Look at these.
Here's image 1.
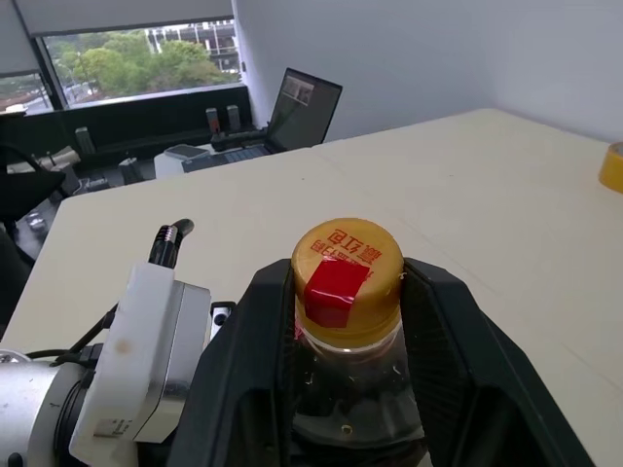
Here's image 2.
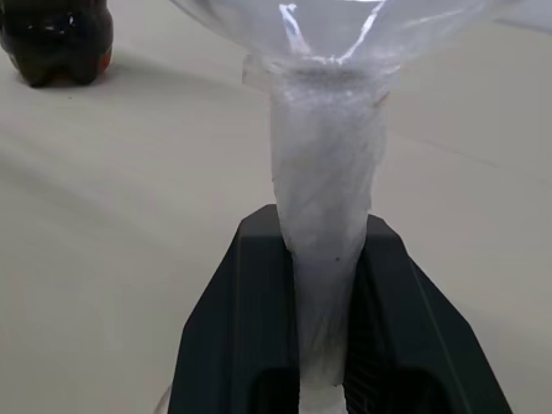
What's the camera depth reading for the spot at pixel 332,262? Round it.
Estimated at 3 inches.
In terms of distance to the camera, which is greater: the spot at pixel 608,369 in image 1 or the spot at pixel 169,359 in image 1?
I think the spot at pixel 608,369 in image 1.
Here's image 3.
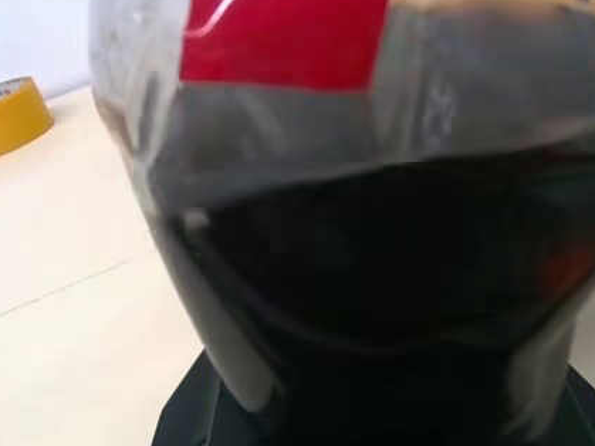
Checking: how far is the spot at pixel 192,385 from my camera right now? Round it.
I'd estimate 3 inches.
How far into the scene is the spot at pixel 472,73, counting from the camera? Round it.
4 inches or so.
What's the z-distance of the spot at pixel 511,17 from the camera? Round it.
Somewhere near 5 inches.
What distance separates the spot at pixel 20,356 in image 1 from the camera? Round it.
The camera is 6 inches from the spot at pixel 20,356 in image 1.
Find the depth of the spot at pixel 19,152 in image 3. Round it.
17 inches.
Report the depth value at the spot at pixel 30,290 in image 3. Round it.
Roughly 10 inches from the viewpoint.
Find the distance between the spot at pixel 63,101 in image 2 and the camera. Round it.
Depth: 11 inches.
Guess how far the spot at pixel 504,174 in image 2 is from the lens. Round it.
Roughly 9 inches.
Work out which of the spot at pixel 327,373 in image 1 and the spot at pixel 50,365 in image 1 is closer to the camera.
The closer one is the spot at pixel 327,373 in image 1.
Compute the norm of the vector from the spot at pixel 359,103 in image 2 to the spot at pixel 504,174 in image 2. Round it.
approx 8 inches
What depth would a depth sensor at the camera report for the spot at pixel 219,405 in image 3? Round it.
3 inches, roughly.
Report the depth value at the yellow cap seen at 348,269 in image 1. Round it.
About 4 inches from the camera.
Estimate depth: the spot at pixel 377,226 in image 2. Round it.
Estimated at 3 inches.
